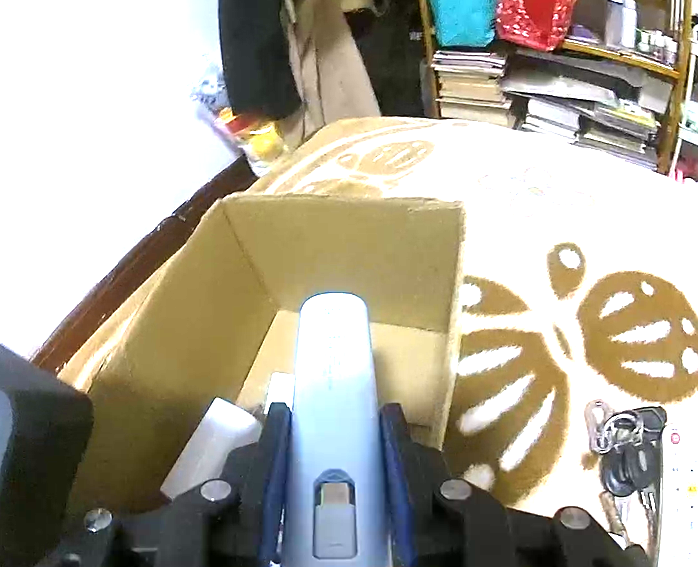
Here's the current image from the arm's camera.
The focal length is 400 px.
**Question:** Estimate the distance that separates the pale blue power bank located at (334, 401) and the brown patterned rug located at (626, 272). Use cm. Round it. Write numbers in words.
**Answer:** twenty-eight centimetres

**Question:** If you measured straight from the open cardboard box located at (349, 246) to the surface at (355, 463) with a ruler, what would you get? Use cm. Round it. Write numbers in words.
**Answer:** fifteen centimetres

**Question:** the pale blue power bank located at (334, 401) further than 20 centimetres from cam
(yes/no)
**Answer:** no

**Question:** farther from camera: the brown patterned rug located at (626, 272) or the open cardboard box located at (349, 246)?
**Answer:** the brown patterned rug

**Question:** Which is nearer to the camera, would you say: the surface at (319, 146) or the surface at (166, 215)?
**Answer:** the surface at (319, 146)

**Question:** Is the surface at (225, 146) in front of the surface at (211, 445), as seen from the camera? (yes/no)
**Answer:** no

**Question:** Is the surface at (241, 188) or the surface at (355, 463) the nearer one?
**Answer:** the surface at (355, 463)

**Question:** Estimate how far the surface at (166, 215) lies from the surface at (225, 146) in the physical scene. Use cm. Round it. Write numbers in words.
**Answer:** thirty centimetres

